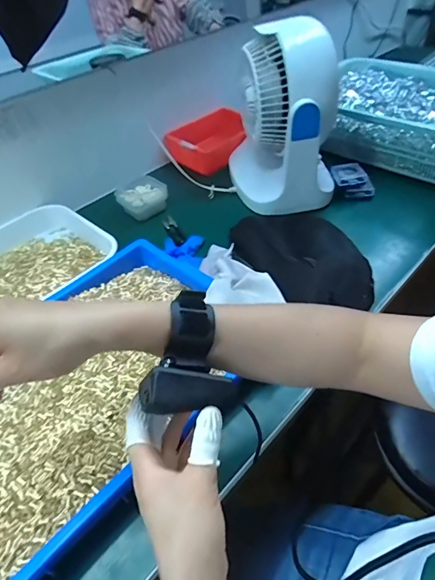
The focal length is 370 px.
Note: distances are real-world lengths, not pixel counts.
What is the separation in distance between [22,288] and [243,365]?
0.430m

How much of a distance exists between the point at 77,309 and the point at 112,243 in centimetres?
36.5

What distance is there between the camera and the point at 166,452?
0.999 ft

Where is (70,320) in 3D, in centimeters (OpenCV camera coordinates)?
(-10.2, 2.1, 25.8)

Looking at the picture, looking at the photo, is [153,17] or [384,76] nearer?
[384,76]

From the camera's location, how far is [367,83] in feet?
2.910

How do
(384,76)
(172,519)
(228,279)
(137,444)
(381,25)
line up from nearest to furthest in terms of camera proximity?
(172,519) → (137,444) → (228,279) → (384,76) → (381,25)

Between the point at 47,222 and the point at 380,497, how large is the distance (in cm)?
83.6

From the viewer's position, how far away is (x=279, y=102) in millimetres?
595

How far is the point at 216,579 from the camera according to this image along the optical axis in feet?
0.750

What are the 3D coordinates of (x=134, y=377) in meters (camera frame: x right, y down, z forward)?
(-0.096, 0.102, 0.431)

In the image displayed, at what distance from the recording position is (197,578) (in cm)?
21.8

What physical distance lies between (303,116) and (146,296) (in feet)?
1.203

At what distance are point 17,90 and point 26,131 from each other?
712 mm

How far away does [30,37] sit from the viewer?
46.7 centimetres

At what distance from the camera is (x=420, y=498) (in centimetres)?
55.1

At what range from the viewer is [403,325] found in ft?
1.016

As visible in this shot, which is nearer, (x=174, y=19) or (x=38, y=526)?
(x=38, y=526)

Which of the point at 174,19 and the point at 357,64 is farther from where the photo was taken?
the point at 174,19

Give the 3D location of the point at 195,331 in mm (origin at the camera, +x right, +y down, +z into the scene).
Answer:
(-17, 31, 282)

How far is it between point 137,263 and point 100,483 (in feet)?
1.151

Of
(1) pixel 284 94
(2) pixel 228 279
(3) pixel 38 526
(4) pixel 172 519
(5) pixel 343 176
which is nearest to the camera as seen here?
(4) pixel 172 519

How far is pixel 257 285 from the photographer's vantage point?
1.610ft
